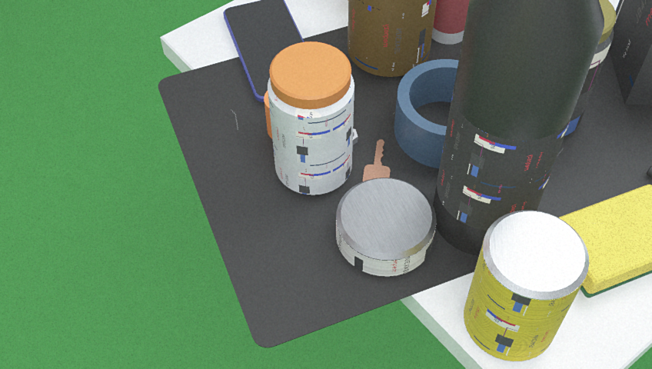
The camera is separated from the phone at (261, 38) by 0.817 metres.
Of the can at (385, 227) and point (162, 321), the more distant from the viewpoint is point (162, 321).
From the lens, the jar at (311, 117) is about 0.611 metres away.
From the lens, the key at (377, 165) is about 0.718 metres away.
